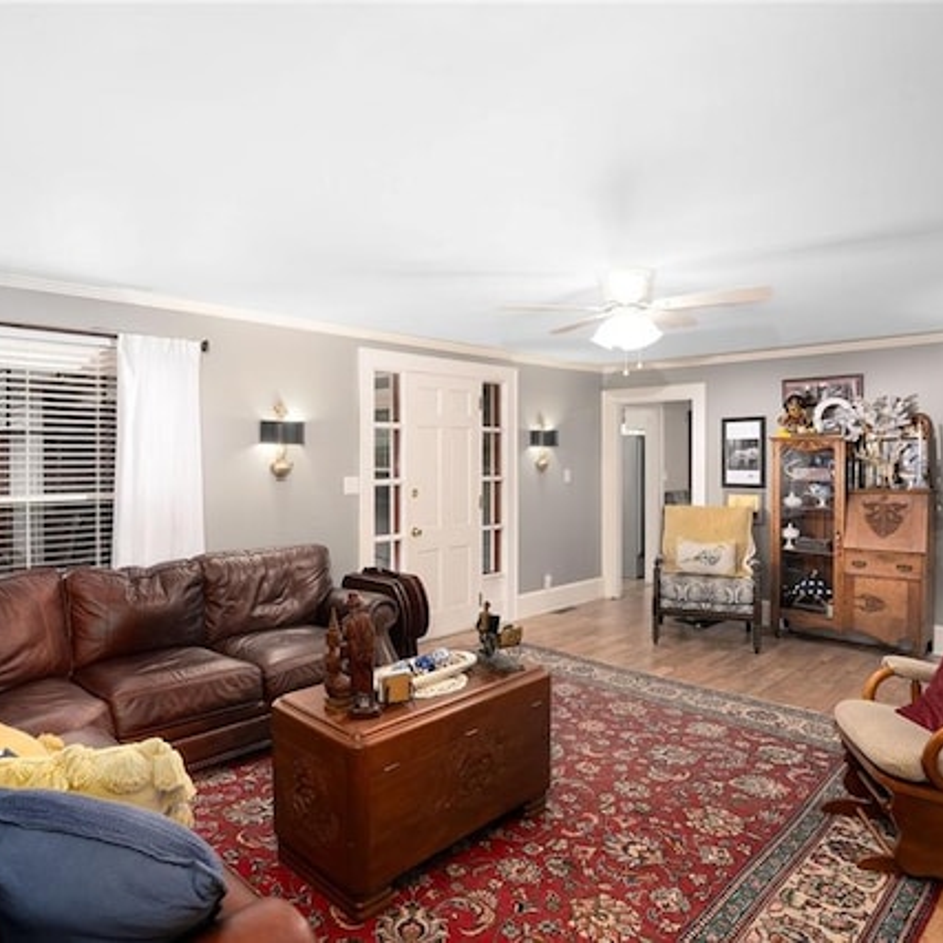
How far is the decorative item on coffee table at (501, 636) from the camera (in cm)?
270.3
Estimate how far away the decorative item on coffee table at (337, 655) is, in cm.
224.2
